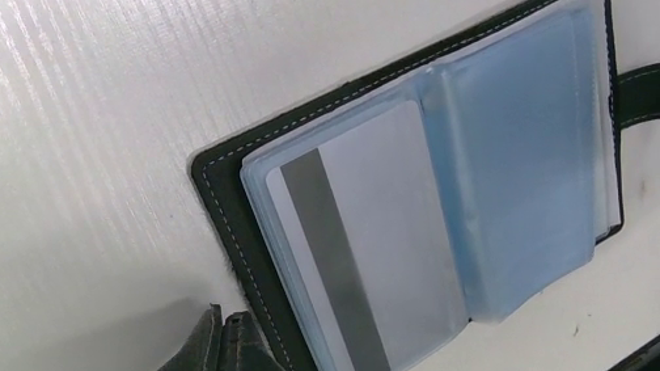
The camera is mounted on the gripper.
Which of the short black strap and the card holder @ column 398, row 211 has the smaller distance to the fingertips?
=> card holder
